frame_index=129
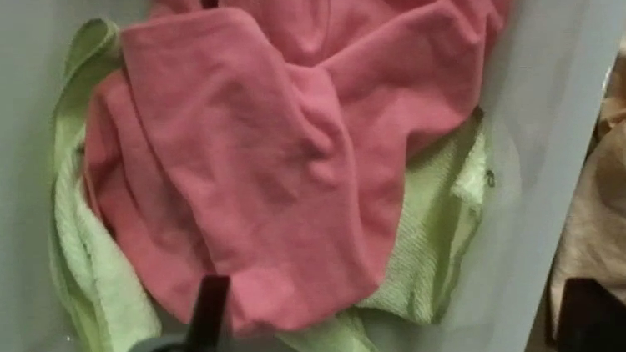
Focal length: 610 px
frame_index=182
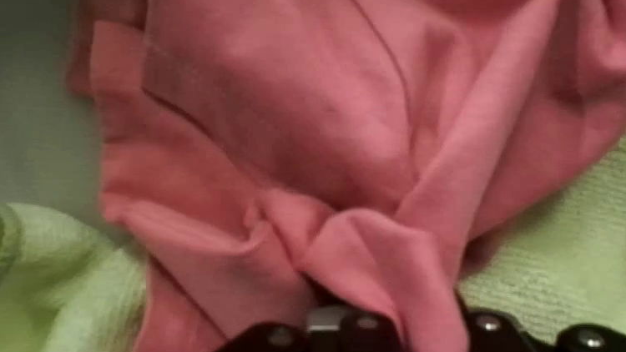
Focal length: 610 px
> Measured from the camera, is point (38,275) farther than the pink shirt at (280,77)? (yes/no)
Yes.
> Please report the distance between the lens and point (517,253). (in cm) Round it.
16
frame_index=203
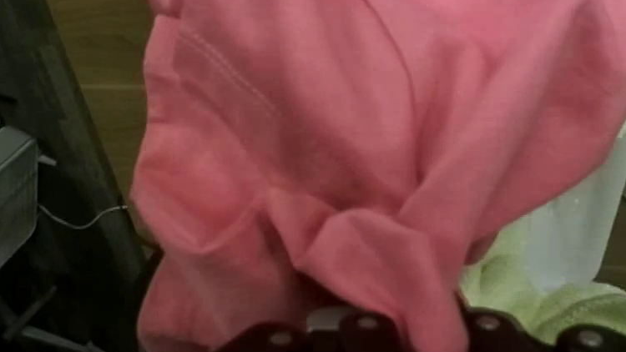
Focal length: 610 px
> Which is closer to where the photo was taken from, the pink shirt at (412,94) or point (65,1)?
pink shirt at (412,94)
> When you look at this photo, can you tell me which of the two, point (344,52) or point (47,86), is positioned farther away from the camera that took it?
point (47,86)
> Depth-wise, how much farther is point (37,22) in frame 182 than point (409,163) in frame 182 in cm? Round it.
4
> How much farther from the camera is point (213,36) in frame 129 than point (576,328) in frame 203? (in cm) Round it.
13
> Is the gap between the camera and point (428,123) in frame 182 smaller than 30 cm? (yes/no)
Yes.
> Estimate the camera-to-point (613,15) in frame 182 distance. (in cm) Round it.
15
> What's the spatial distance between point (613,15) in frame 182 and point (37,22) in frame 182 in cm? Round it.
15
